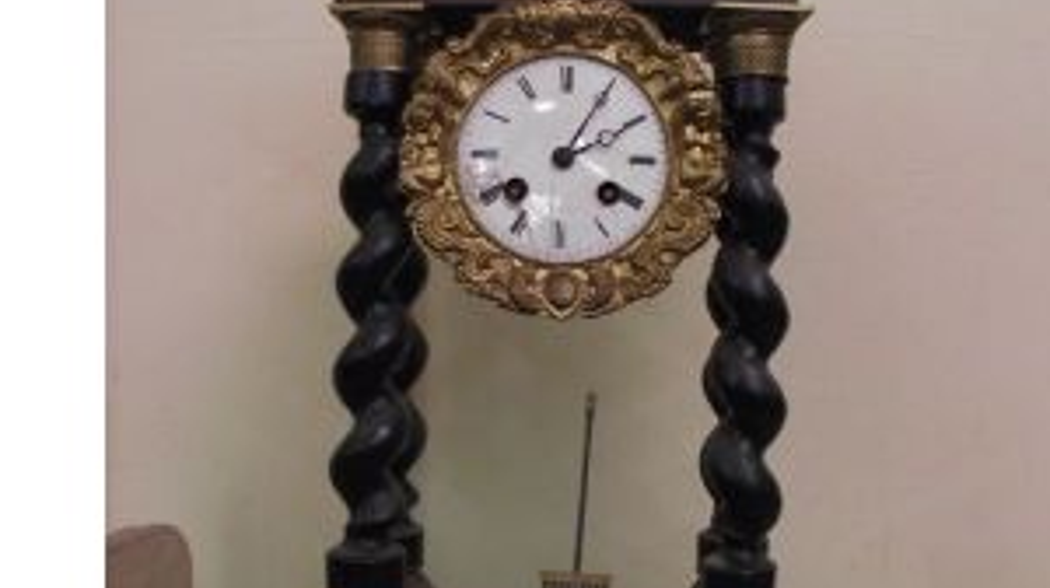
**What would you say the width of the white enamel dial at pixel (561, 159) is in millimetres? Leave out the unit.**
88

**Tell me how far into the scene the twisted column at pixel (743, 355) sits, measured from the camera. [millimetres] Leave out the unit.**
522

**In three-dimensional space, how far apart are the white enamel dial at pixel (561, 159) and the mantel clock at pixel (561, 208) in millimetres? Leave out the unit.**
21

